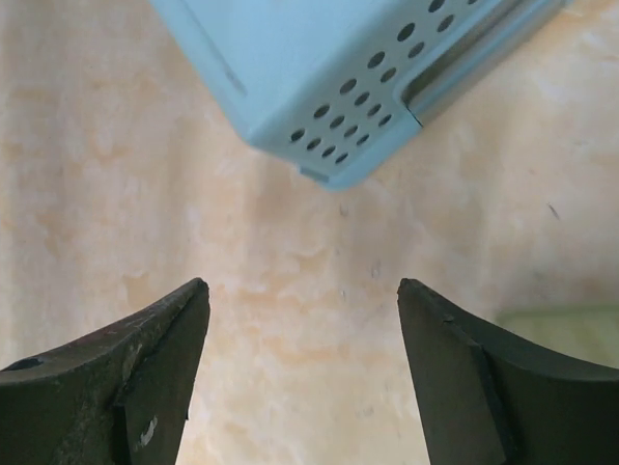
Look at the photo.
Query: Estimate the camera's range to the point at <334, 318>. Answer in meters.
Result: Around 0.237 m
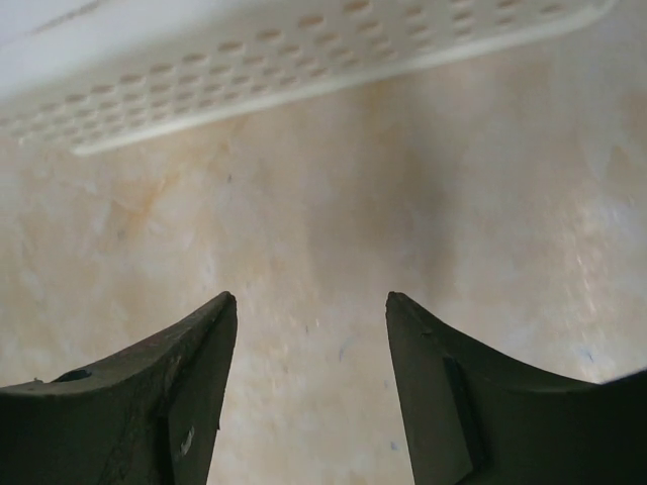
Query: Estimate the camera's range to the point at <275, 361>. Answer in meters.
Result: Around 0.222 m
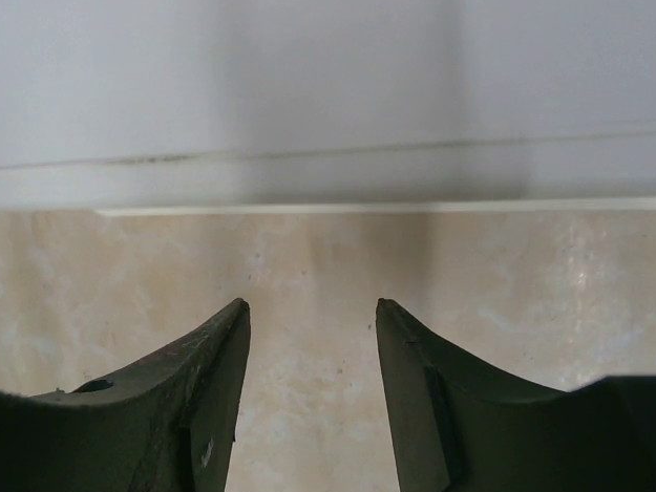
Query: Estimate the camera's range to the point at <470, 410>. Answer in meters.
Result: Around 0.061 m
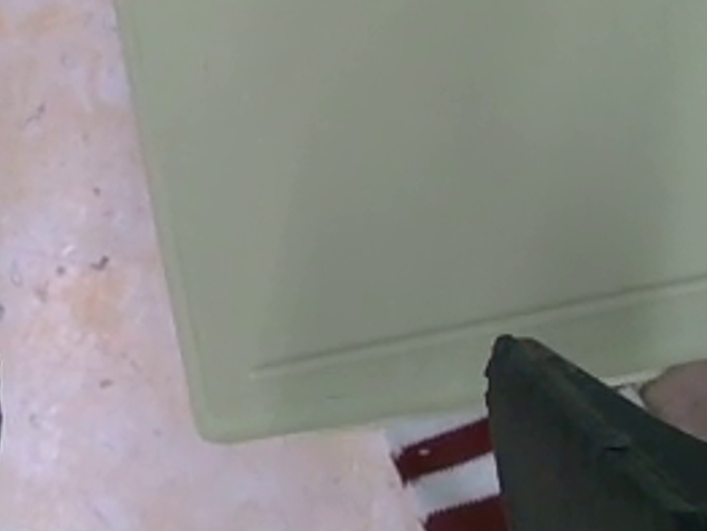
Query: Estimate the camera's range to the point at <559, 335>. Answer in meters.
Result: Around 0.211 m
